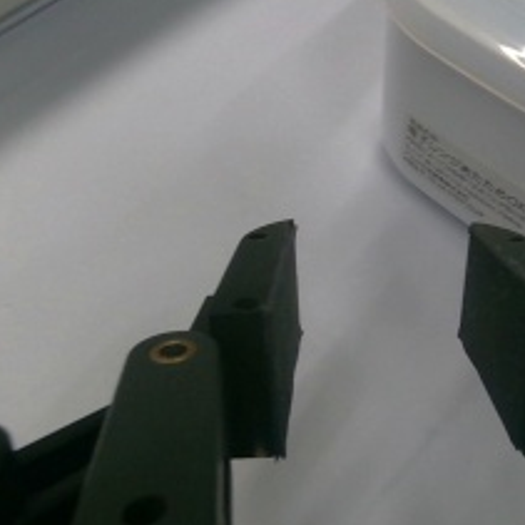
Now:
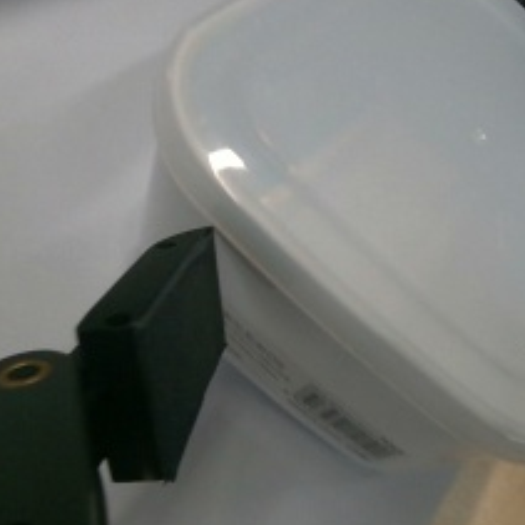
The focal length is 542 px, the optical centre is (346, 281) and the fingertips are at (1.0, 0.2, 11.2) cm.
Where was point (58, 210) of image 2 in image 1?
[320, 127]
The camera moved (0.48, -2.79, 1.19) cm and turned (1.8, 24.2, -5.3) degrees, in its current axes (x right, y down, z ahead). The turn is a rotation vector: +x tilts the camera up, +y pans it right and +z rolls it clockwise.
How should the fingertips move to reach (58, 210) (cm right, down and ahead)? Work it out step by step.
Match in image 1: (320, 127)
Lens distortion: small
With the camera's turn undone = (320, 127) rotated by (-1.8, -24.2, 5.3) degrees = (88, 116)
Shift in y = 116 - 210 = -94 px
Pixels from centre = 116 - 281 = -165 px
Depth = (focal length * move down - pixels from centre * move ahead) / shift = (542 * (-2.79) - (-165) * 1.19) / (-94) = (-1512.18 - (-196.35)) / (-94) = -1315.83 / (-94) = 14.0 cm
Right of the camera = (x - centre x) * depth / focal length = (58 - 346) * 14.0 / 542 = -7.4 cm
Down from the camera = (y - centre y) * depth / focal length = (210 - 281) * 14.0 / 542 = -1.8 cm
From the fingertips = (right, down, depth) - fingertips = (-7.4, -1.8, 14.0) - (1.0, 0.2, 11.2) = (-8.4, -2.0, 2.8) cm
Between the fingers? no
